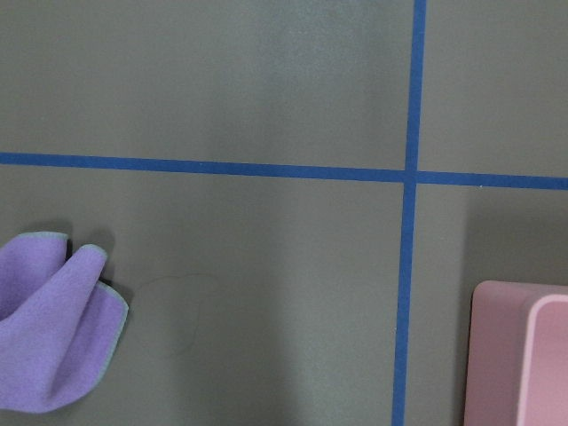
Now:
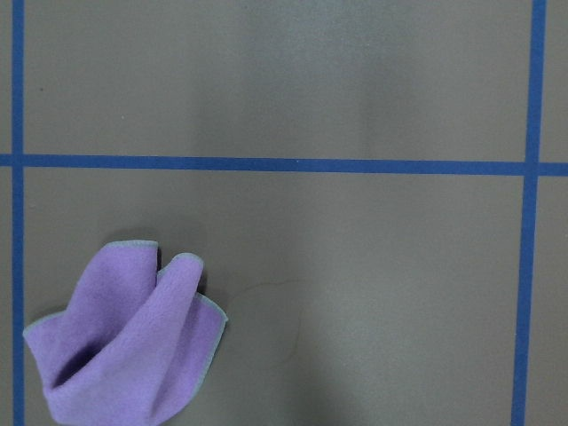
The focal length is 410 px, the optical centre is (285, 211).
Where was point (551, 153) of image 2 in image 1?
[429, 162]
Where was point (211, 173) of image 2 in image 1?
[122, 172]
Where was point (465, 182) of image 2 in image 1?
[351, 187]
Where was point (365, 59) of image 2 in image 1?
[264, 74]
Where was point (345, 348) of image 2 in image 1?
[240, 339]
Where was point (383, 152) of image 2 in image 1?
[279, 157]
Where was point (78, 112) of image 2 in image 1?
[2, 112]
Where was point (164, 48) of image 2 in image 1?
[84, 57]
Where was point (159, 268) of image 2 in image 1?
[67, 258]
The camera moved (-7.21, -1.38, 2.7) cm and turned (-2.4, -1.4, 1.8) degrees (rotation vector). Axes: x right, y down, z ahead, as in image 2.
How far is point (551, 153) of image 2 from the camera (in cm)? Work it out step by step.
Match in image 1: (429, 162)
Lens distortion: small
Corrected for the turn = (429, 162) rotated by (2.4, 1.4, -1.8) degrees = (439, 139)
Parallax in x = 439 − 551 = -112 px
Pixels from centre = 439 − 285 = 154 px
Depth = (focal length × move right − pixels from centre × move ahead) ÷ parallax = (410 × (-7.21) − 154 × 2.7) ÷ (-112) = (-2956.1 − 415.8) ÷ (-112) = -3371.9 ÷ (-112) = 30.1 cm
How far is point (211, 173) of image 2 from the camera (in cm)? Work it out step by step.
Match in image 1: (122, 172)
Lens distortion: small
Corrected for the turn = (122, 172) rotated by (2.4, 1.4, -1.8) degrees = (131, 160)
Parallax in x = 131 − 211 = -80 px
Pixels from centre = 131 − 285 = -154 px
Depth = (focal length × move right − pixels from centre × move ahead) ÷ parallax = (410 × (-7.21) − (-154) × 2.7) ÷ (-80) = (-2956.1 − (-415.8)) ÷ (-80) = -2540.3 ÷ (-80) = 31.8 cm
